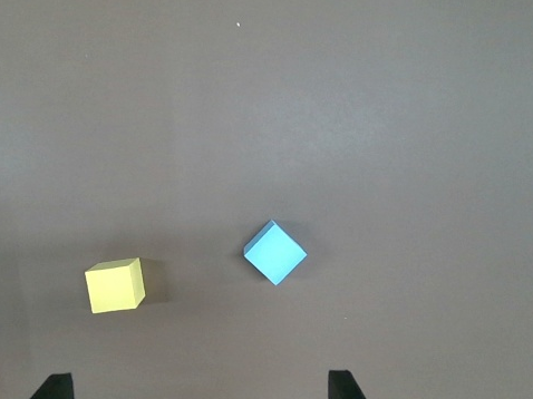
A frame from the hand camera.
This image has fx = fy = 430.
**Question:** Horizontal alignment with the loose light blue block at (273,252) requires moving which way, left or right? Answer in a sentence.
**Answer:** Aligning the TCP with the loose light blue block at (273,252) requires a shift to the right.

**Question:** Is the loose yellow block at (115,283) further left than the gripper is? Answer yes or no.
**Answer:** yes

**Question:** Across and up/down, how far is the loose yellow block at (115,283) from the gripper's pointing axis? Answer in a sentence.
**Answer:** Aligning the claw with the loose yellow block at (115,283) in the gripper's own frame takes 141 millimeters to the left and 72 millimeters down.

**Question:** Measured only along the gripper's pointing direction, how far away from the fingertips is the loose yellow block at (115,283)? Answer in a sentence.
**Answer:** The forward distance from the fingertips along the approach axis to the loose yellow block at (115,283) is 419 millimeters.

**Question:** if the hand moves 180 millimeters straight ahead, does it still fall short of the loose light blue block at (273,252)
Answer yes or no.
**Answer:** yes

